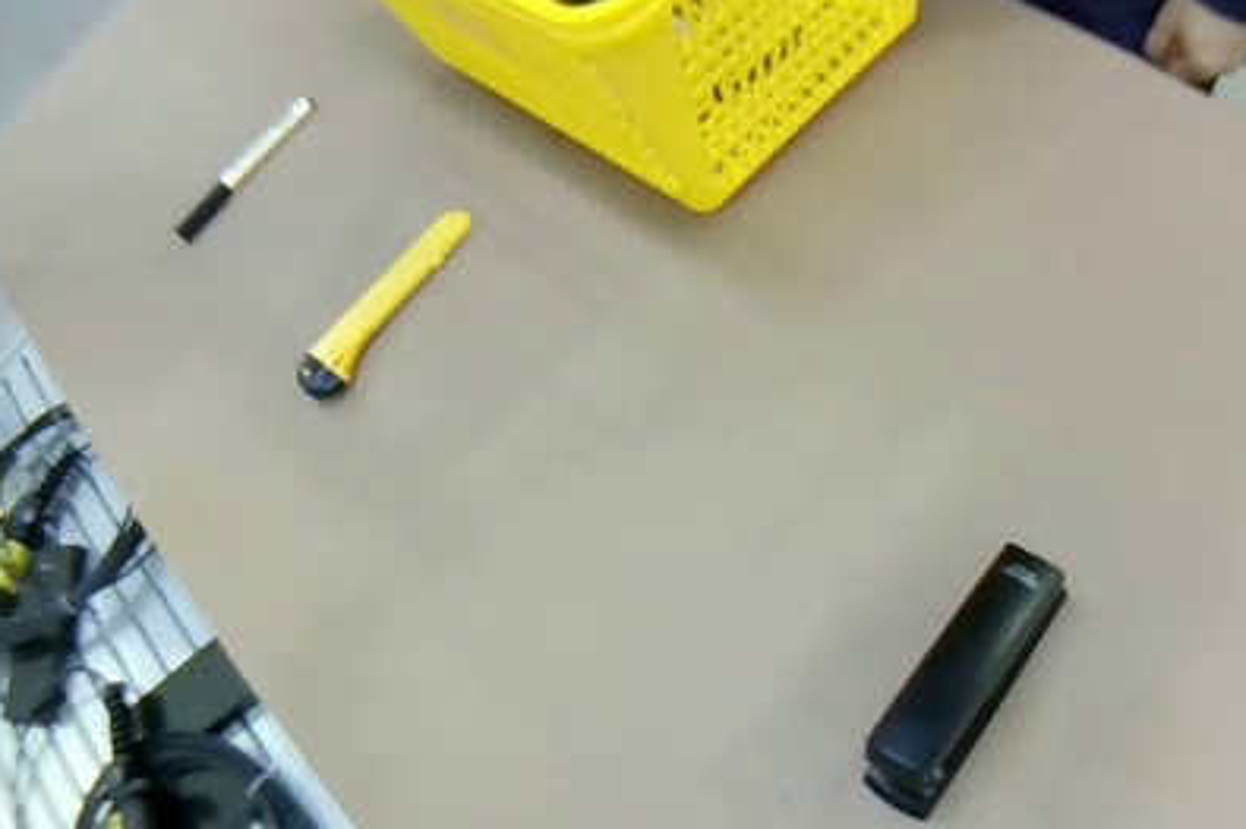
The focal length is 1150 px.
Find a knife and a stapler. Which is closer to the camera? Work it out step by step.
Knife: at (386, 307), depth ~ 68.4 cm
Stapler: at (963, 682), depth ~ 43.8 cm
Comparison: 43.8 < 68.4
Closer to the camera: stapler
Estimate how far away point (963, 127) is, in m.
0.585
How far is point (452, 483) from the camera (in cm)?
65.2
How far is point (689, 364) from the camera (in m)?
0.610
